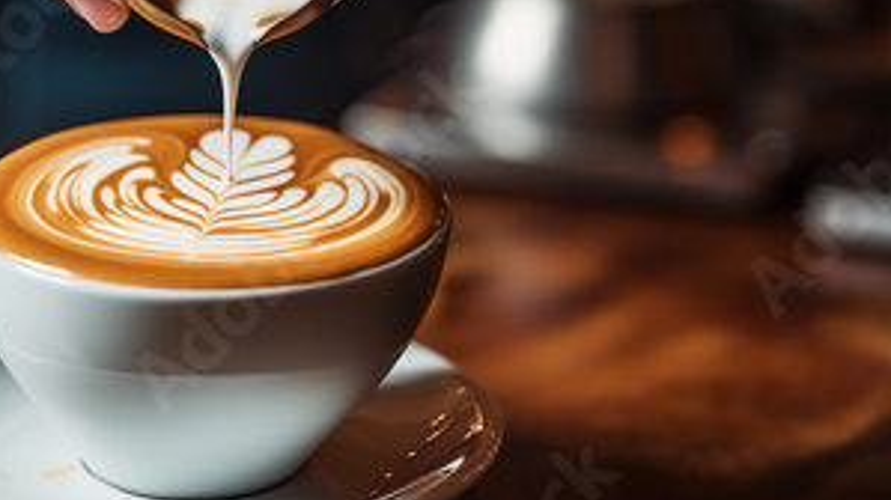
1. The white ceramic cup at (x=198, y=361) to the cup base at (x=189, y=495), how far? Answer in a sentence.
A straight line from the white ceramic cup at (x=198, y=361) to the cup base at (x=189, y=495) would be 4.6cm long.
